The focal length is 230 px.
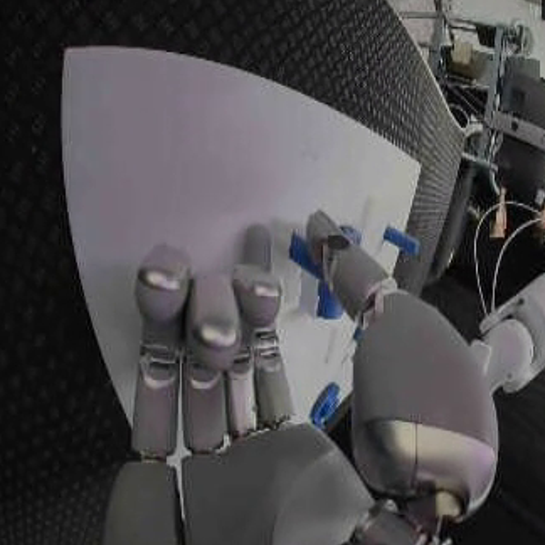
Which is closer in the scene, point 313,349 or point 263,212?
point 263,212

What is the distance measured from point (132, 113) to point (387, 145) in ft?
0.737

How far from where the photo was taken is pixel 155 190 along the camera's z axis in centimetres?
9.3

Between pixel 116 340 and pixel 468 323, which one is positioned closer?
pixel 116 340

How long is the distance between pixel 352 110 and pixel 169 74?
0.141 meters

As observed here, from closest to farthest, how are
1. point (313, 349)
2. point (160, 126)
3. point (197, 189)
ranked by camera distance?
point (160, 126)
point (197, 189)
point (313, 349)

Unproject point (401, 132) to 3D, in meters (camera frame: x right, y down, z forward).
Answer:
(0.148, -0.137, 0.221)

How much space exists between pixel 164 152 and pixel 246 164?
1.77 inches

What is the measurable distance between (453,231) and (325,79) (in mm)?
1493

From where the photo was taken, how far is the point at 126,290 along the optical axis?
98 millimetres

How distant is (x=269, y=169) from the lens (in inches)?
5.10

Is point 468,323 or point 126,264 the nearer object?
point 126,264

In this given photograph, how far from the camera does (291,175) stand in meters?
0.141

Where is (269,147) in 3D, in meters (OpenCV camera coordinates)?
(-0.002, -0.058, 0.124)

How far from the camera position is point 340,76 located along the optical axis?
0.141 metres

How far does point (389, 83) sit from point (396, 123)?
0.043m

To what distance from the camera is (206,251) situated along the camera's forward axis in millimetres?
122

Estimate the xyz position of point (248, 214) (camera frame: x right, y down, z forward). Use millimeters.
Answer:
(-14, -27, 131)

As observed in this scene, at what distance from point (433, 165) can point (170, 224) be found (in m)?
0.440

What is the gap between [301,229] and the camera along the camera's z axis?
6.46 inches

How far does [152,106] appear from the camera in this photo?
3.14 inches

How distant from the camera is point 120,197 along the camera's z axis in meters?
0.084

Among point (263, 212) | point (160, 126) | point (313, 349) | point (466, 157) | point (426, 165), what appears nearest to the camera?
point (160, 126)
